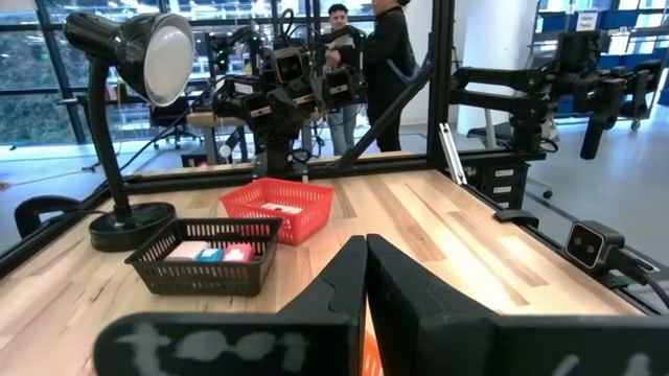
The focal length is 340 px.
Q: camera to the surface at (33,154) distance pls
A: 3742 millimetres.
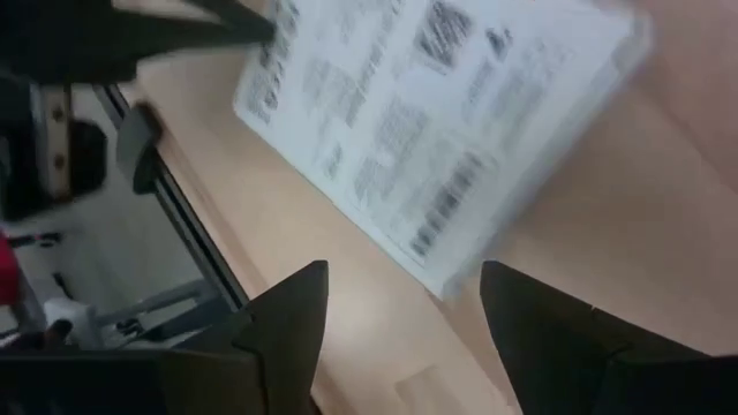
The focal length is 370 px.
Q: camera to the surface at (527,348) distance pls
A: 81 millimetres.
